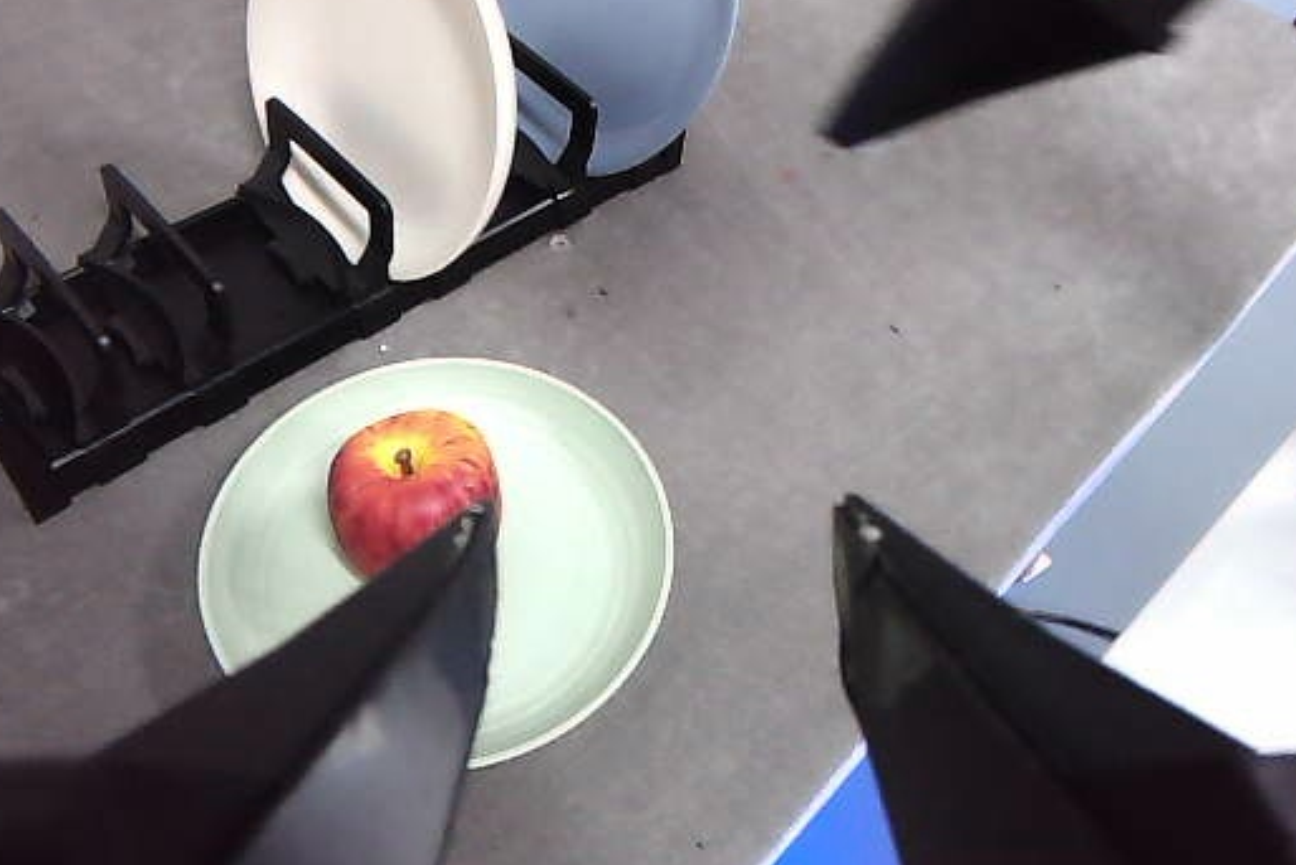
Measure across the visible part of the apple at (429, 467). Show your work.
Actual size ≈ 6.8 cm
Endpoints: (332, 520), (483, 439)
Size in pixels = √((483 - 332)² + (520 - 439)²) = 171 px
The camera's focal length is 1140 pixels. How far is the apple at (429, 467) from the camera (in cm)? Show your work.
Distance = focal length × actual size / size in pixels = 1140 × 6.8 / 171 = 45.3 cm
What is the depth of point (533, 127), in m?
0.68
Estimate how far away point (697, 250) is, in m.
0.66
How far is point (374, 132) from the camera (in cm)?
60.1
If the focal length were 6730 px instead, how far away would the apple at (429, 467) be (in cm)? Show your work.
Distance = focal length × actual size / size in pixels = 6730 × 6.8 / 171 = 267.6 cm
